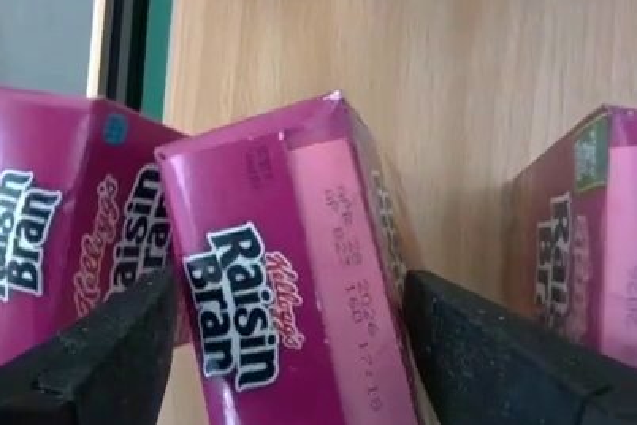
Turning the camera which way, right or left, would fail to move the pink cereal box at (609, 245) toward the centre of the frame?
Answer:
left
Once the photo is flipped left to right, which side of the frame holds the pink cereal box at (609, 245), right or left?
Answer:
left
